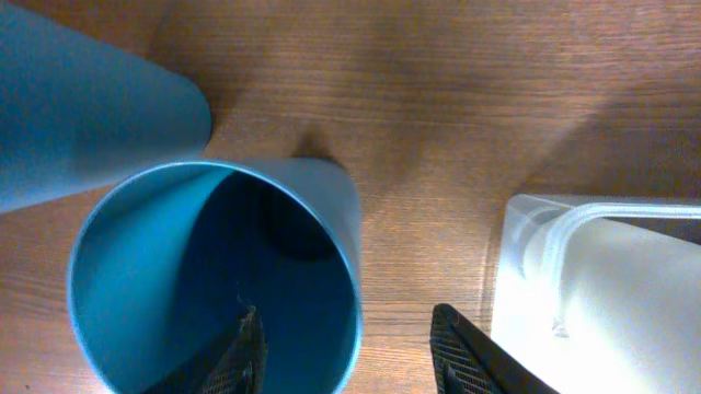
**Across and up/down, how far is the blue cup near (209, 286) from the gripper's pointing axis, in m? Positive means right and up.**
-0.072, -0.048

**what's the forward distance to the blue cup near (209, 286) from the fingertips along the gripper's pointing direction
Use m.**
0.071

